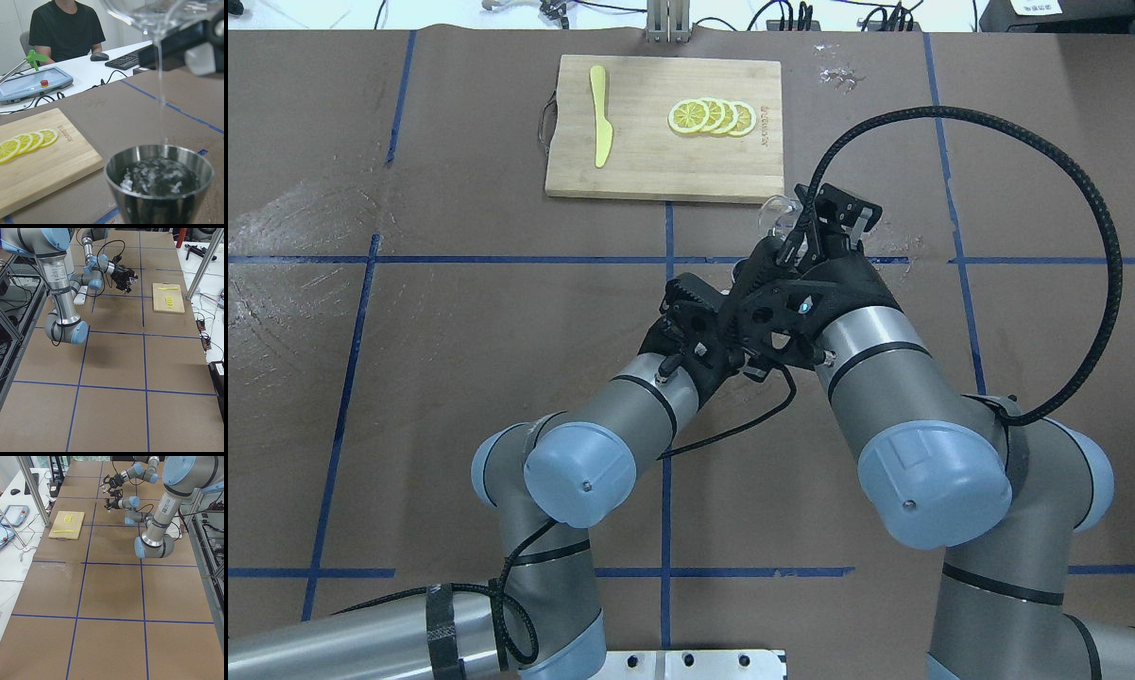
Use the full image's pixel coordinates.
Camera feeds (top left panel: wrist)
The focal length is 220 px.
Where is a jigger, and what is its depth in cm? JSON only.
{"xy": [159, 187], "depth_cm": 11.5}
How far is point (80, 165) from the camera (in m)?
0.365
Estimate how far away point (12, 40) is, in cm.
214.6
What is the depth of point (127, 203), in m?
0.089
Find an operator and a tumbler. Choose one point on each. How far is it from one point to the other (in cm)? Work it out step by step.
Operator: pixel (67, 28), depth: about 146.3 cm
Tumbler: pixel (164, 11), depth: about 9.5 cm
Offset in the image plane: about 70.7 cm
Depth offset = 146.3 - 9.5 = 136.8 cm
Straight-line distance = sqrt(offset in the image plane^2 + depth offset^2) = sqrt(70.7^2 + 136.8^2) = 154.0 cm
